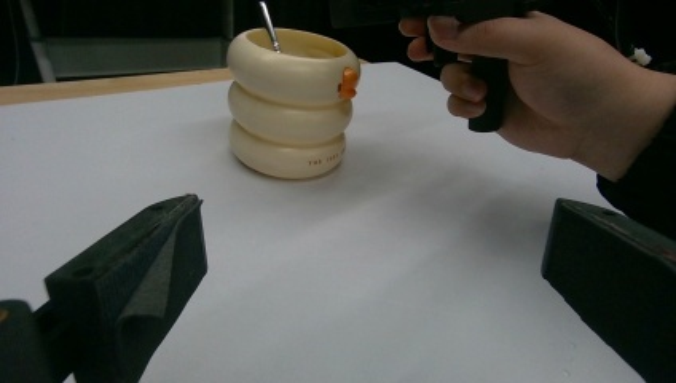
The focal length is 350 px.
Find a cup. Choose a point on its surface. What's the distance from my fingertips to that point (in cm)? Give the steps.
Where the fingertips would meet: pixel (367, 214), depth ≈ 11.4 cm
Cup: pixel (292, 91), depth ≈ 23.9 cm
Ahead = object depth - fingertip depth = 23.9 - 11.4 = 12.5 cm
Right of the fingertips ≈ -4.1 cm
Down from the fingertips ≈ -7.7 cm
Straight-line distance = √(ahead² + right² + down²) = √(12.5² + (-4.1)² + (-7.7)²) = 15.2 cm
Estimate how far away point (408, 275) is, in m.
0.229
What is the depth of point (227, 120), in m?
0.363
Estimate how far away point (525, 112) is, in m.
0.242
